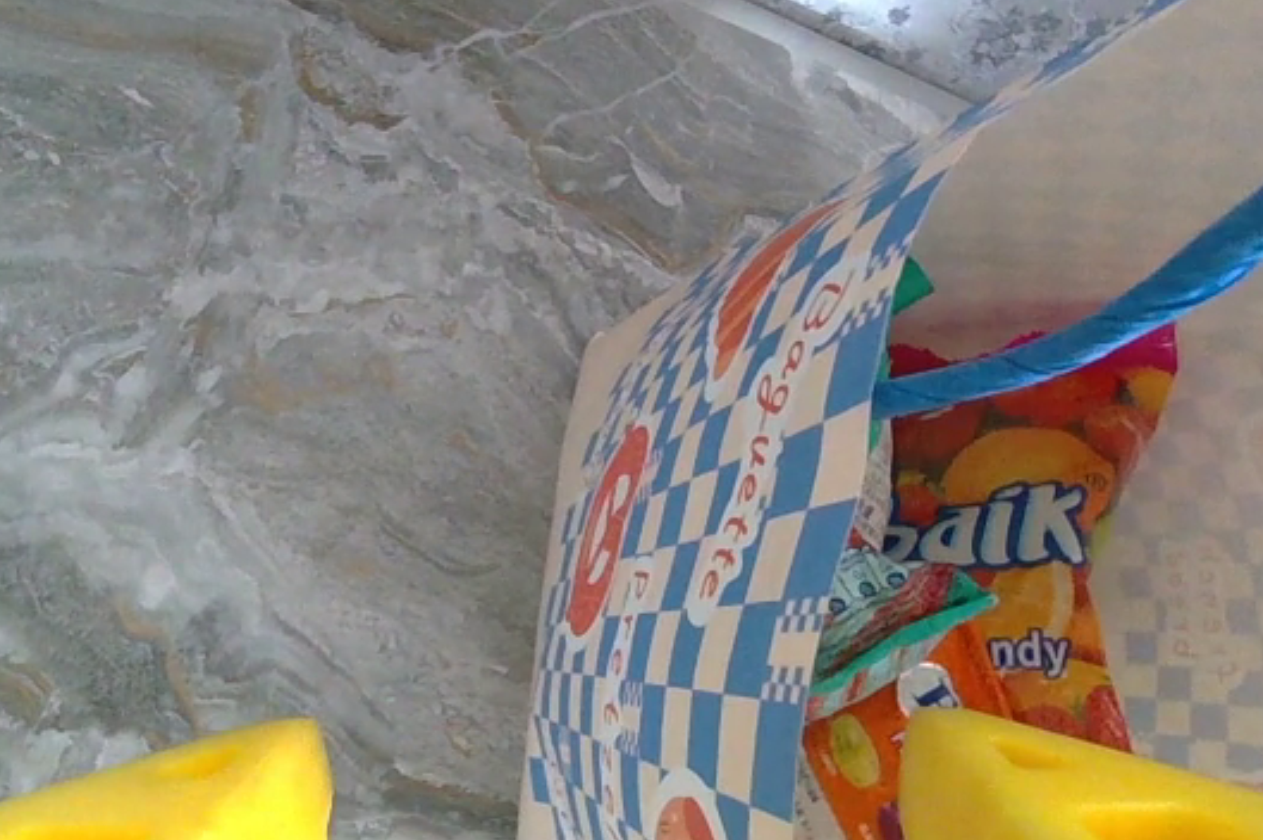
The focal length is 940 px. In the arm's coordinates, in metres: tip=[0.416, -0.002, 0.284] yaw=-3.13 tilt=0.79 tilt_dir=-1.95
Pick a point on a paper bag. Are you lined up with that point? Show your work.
Paper bag: pixel (1235, 53)
Going straight down, the gripper lands at: (341, 698)
Gap right in the image ≈ 0.116 m
Gap up in the image ≈ 0.112 m
Image right, in the arm's axes = (cos(yaw), sin(yaw)) = (cos(-3.13), sin(-3.13)) = (-1.000, -0.012)
Image up, in the arm's axes = (-sin(yaw), cos(yaw)) = (0.012, -1.000)
Move = gap right * image right + gap up * image up = 0.116 * (-1.000, -0.012) + 0.112 * (0.012, -1.000) = (-0.115, -0.113) m
Target = tip + move = (0.416, -0.002) + (-0.115, -0.113) = (0.301, -0.115) m
Length of the move = sqrt((-0.115)^2 + (-0.113)^2) = 0.161 m
Lined up (within 0.02 m)? 0.161 >= 0.02, so no
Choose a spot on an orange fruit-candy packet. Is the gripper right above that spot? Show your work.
Orange fruit-candy packet: pixel (1006, 480)
Going straight down, the gripper lands at: (341, 698)
Gap right in the image ≈ 0.171 m
Gap up in the image ≈ 0.063 m
Image right, in the arm's axes = (cos(yaw), sin(yaw)) = (cos(-3.13), sin(-3.13)) = (-1.000, -0.012)
Image up, in the arm's axes = (-sin(yaw), cos(yaw)) = (0.012, -1.000)
Move = gap right * image right + gap up * image up = 0.171 * (-1.000, -0.012) + 0.063 * (0.012, -1.000) = (-0.170, -0.065) m
Target = tip + move = (0.416, -0.002) + (-0.170, -0.065) = (0.246, -0.067) m
Length of the move = sqrt((-0.170)^2 + (-0.065)^2) = 0.182 m
Lined up (within 0.02 m)? 0.182 >= 0.02, so no
